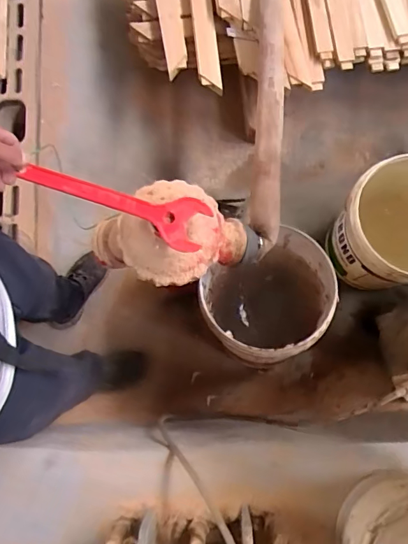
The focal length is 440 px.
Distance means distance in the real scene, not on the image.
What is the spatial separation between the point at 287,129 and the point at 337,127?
0.176 m

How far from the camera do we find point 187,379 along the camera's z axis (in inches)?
49.82

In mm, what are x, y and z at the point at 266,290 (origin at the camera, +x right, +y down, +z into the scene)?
(160, 46, 1112)

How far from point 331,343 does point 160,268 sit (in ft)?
2.307

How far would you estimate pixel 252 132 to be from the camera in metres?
1.347

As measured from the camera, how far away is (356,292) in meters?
1.317

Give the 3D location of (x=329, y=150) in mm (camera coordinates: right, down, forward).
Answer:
(407, -394, 1419)

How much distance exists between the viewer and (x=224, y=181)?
1.414 m

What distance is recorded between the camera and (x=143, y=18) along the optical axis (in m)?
1.324

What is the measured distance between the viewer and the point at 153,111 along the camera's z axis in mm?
1463

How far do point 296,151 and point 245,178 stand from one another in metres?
0.190

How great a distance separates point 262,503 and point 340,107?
3.957ft

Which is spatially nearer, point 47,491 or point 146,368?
point 47,491

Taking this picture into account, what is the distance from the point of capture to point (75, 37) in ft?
4.984

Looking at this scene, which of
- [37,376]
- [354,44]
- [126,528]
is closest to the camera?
[37,376]

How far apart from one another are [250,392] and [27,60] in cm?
122.1

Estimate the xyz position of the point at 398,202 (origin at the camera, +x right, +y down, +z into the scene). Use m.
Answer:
(0.481, -0.172, 1.079)

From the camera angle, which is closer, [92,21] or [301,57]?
[301,57]

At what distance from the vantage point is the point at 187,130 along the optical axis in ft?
4.768

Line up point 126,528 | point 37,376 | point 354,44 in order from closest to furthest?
point 37,376 → point 126,528 → point 354,44

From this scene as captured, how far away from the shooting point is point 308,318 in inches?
42.42

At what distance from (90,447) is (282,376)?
555 mm

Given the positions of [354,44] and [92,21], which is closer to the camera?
[354,44]
